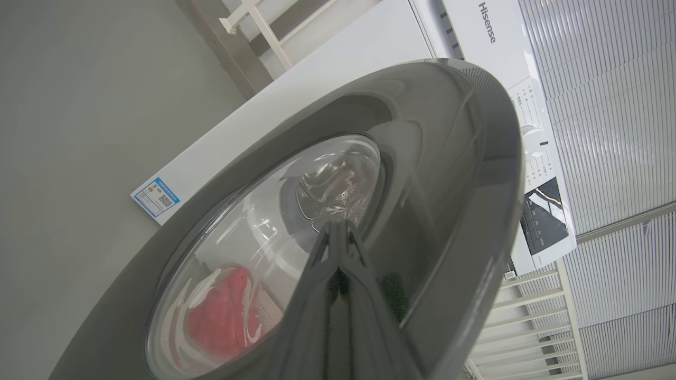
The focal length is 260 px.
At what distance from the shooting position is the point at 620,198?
1.342 m

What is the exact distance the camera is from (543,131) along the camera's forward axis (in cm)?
39.2

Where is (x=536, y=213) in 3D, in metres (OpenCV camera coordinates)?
(0.346, 0.018, 0.442)

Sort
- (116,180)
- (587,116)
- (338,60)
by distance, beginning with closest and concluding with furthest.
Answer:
1. (338,60)
2. (116,180)
3. (587,116)

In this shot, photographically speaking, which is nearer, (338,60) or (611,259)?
(338,60)

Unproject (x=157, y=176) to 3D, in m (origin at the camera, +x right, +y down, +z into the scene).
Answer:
(-0.385, -0.058, 0.535)

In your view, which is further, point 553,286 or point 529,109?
point 553,286

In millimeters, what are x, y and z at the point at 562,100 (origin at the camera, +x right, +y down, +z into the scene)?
(1074, -496, 1192)

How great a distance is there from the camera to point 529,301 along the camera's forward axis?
1.662 m

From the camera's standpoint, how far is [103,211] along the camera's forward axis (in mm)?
520

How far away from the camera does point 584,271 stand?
1.605m

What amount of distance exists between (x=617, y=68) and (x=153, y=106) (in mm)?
1846

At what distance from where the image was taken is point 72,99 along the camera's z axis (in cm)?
52.6

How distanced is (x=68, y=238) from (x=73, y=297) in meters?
0.111

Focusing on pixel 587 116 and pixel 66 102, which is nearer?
pixel 66 102

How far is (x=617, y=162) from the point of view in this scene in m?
1.265

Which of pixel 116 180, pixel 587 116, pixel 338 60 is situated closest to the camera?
pixel 338 60

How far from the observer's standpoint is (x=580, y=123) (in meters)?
1.222

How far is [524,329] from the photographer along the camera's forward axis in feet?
5.989

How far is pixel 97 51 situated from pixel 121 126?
0.209 meters

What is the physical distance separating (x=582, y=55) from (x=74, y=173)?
6.028 feet

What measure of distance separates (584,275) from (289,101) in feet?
7.121

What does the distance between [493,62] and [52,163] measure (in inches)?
31.40
